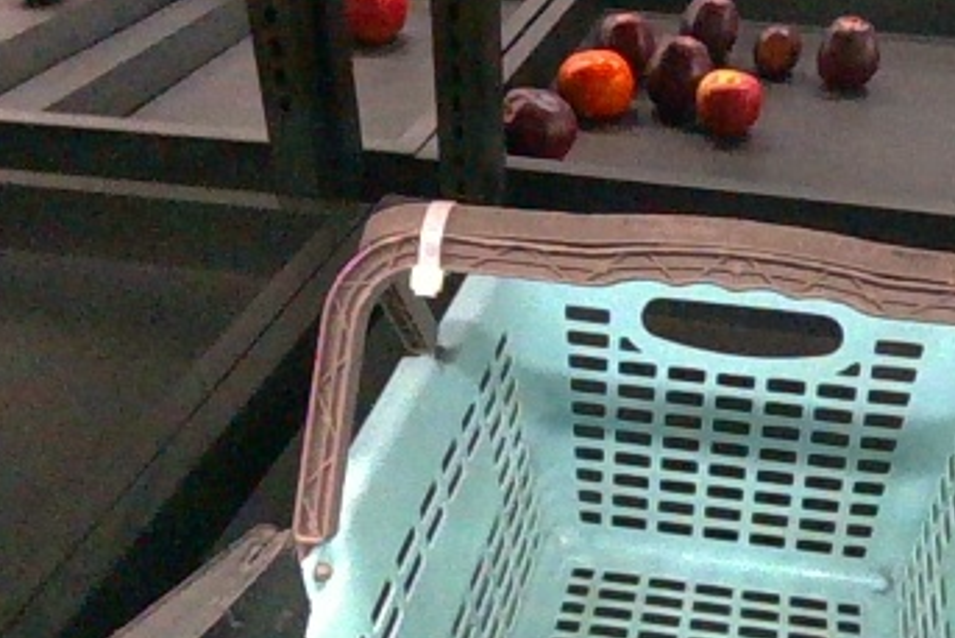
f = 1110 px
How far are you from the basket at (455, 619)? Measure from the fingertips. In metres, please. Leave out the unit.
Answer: 0.424
